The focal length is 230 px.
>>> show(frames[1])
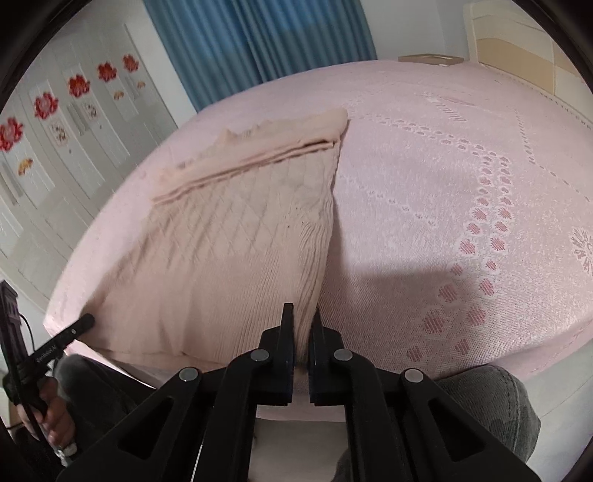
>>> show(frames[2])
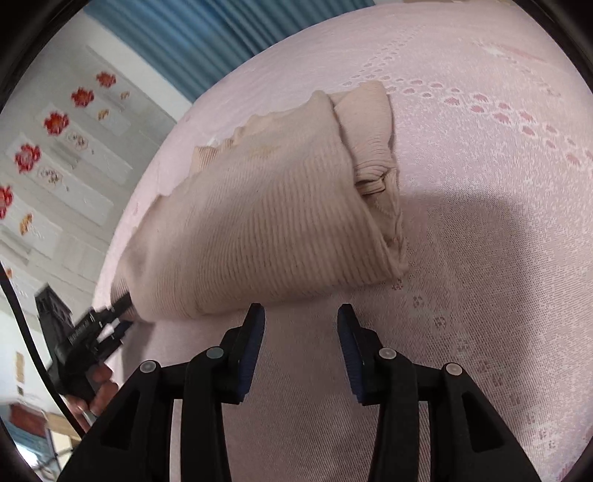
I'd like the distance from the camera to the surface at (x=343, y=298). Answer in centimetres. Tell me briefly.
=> Around 13.1 centimeters.
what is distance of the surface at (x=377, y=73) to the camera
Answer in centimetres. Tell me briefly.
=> Its depth is about 22.9 centimeters.
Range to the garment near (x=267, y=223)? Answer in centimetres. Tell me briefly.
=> Looks like 14.5 centimeters.
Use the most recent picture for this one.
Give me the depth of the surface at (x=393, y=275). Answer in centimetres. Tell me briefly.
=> Roughly 11.9 centimeters.
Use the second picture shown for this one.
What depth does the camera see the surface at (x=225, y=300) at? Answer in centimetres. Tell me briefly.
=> Its depth is about 15.8 centimeters.
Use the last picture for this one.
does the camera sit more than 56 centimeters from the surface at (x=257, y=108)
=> No.
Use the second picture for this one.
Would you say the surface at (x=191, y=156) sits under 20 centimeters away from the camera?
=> No.
